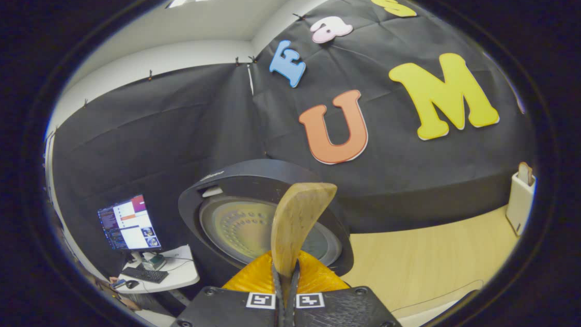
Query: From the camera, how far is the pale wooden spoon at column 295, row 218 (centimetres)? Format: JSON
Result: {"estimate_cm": 9.0}
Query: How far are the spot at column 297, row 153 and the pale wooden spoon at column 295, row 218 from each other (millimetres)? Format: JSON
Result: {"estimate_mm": 786}
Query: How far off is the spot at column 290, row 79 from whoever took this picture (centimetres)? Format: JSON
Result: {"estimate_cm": 86.2}
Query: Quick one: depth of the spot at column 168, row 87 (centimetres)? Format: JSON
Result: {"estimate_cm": 86.6}
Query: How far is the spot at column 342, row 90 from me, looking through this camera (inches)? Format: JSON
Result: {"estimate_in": 25.7}
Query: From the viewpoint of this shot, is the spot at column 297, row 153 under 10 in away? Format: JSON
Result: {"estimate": false}
